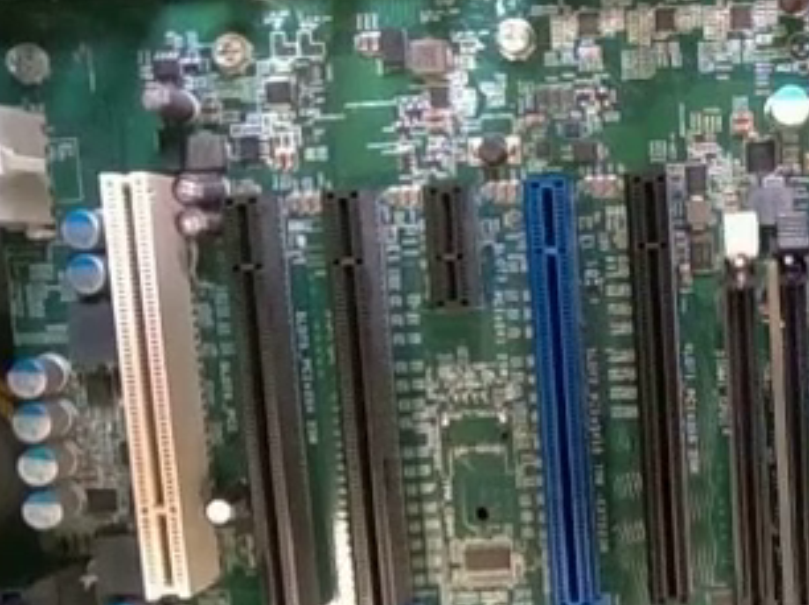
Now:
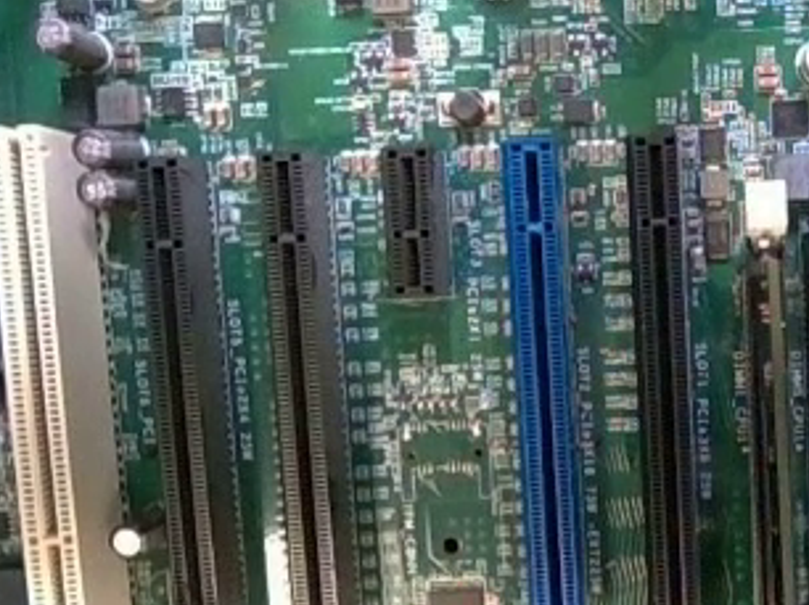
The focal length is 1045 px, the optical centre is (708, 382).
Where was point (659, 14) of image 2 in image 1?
[651, 71]
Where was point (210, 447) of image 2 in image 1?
[284, 433]
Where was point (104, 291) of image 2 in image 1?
[194, 306]
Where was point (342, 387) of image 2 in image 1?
[391, 382]
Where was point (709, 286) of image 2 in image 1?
[695, 296]
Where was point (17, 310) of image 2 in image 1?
[129, 322]
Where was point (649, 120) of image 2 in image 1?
[643, 159]
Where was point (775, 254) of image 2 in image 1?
[749, 272]
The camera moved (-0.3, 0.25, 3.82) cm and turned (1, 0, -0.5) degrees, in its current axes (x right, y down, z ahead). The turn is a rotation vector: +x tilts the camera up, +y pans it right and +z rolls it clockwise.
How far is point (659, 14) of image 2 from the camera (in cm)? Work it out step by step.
In image 1: (651, 71)
Lens distortion: small
With the camera's turn undone = (651, 71) rotated by (-1, 0, 0.5) degrees = (654, 90)
Shift in y = 90 − 14 = 76 px
Pixels from centre = 90 − 382 = -292 px
Depth = (focal length × move down − pixels from centre × move ahead) ÷ shift = (1045 × 0.25 − (-292) × 3.82) ÷ 76 = (261.25 − (-1115.44)) ÷ 76 = 1376.69 ÷ 76 = 18.1 cm
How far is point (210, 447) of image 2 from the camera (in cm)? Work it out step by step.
In image 1: (284, 433)
Lens distortion: small
With the camera's turn undone = (284, 433) rotated by (-1, 0, 0.5) degrees = (283, 448)
Shift in x = 283 − 210 = 73 px
Pixels from centre = 283 − 708 = -425 px
Depth = (focal length × move right − pixels from centre × move ahead) ÷ shift = (1045 × (-0.3) − (-425) × 3.82) ÷ 73 = (-313.5 − (-1623.5)) ÷ 73 = 1310 ÷ 73 = 17.9 cm
